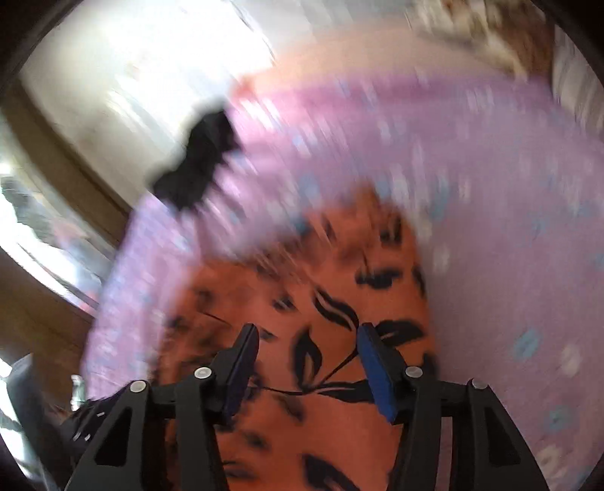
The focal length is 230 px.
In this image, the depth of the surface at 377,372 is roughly 8 centimetres.
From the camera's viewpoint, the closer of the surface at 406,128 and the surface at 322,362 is the surface at 322,362.
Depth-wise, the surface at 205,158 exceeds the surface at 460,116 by 22 centimetres.
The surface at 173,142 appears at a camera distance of 74 centimetres.
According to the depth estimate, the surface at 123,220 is 87 centimetres from the camera.
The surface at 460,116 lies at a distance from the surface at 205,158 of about 53 centimetres.
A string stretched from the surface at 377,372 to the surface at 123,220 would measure 125 centimetres.
